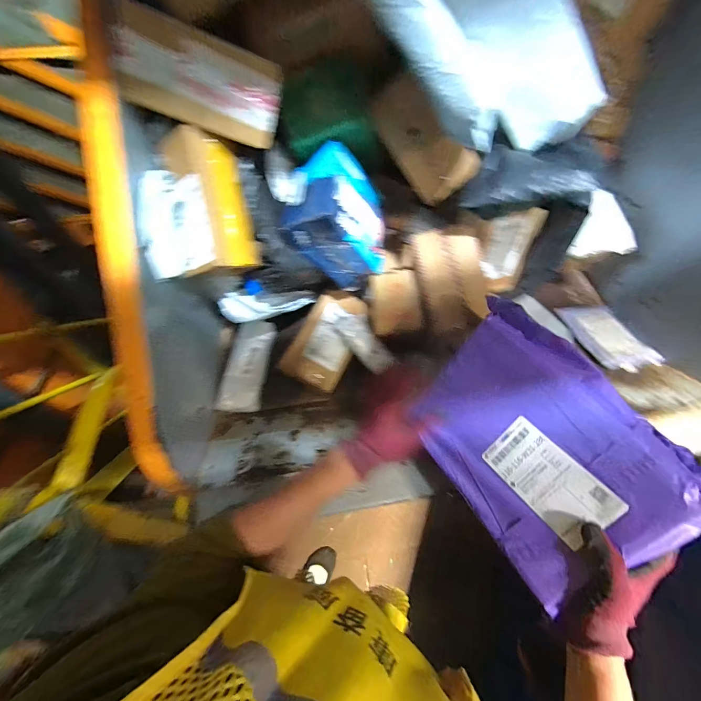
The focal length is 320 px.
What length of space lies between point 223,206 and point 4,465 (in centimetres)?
130.7

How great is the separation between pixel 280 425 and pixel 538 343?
0.47m

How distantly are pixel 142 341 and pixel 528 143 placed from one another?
2.027 ft

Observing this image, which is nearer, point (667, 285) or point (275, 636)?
point (275, 636)

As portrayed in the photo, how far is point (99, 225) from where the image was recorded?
1.376 feet

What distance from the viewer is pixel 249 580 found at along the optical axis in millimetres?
294

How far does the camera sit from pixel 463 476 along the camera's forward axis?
0.42 m

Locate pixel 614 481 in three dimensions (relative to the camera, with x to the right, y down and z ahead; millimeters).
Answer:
(273, 136, 330)

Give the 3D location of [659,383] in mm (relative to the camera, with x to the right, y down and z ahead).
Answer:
(627, 67, 646)

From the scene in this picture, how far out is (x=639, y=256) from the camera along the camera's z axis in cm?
72.6

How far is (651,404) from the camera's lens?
23.23 inches

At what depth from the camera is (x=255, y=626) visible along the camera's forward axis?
0.25m

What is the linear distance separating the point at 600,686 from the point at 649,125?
0.93 m

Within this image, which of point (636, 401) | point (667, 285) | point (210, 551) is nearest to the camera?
point (210, 551)

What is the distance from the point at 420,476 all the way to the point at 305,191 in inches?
20.22

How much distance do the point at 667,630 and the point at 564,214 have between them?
64.6 centimetres

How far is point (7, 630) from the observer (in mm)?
450

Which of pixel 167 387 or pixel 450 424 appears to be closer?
pixel 450 424

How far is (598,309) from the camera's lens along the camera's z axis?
2.652ft

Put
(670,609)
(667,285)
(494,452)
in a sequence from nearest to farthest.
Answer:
1. (494,452)
2. (670,609)
3. (667,285)

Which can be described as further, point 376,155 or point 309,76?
point 376,155

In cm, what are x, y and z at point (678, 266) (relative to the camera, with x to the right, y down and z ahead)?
(68.0, -17.4, 66.1)

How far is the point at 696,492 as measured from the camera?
11.62 inches
